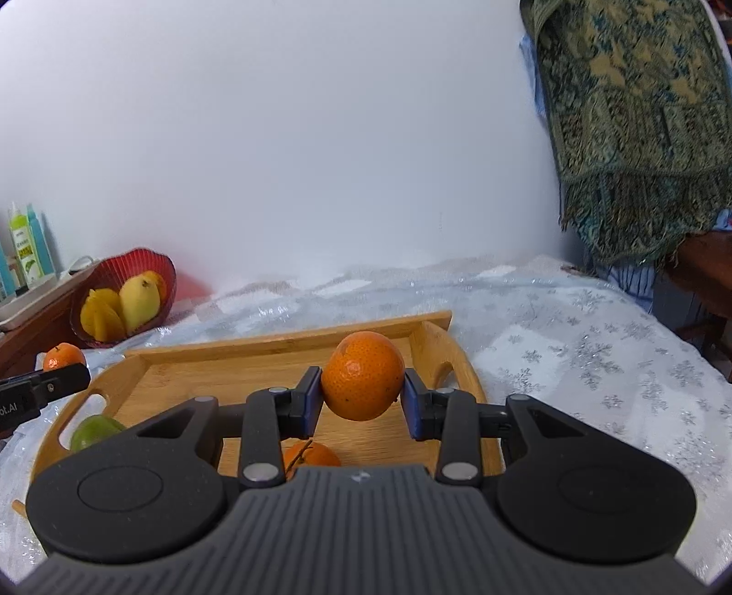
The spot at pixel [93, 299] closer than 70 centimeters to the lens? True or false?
True.

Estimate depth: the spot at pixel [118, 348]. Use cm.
37.0 centimeters.

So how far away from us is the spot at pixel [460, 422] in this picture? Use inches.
3.1 inches.

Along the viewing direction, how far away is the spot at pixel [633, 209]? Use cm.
41.2 centimeters.

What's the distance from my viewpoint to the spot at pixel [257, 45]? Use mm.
454 millimeters.

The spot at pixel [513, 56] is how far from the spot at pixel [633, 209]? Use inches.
13.2 inches.

